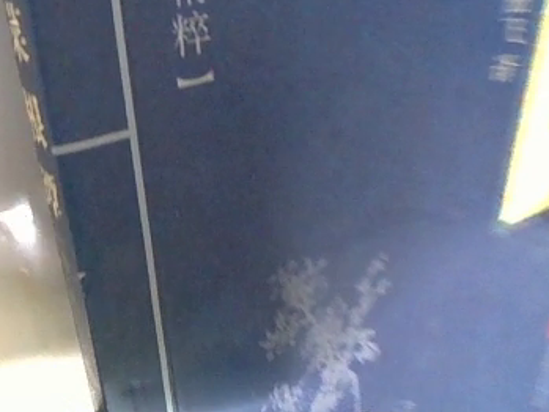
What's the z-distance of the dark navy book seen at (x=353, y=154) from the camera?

3.6 inches.

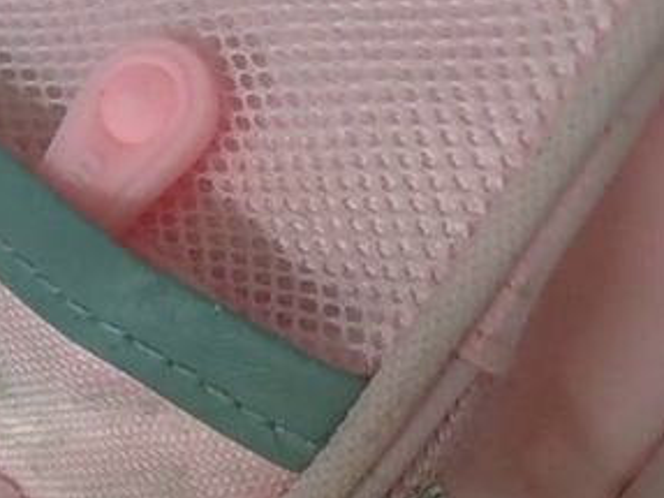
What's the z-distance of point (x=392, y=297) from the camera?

3.2 inches.

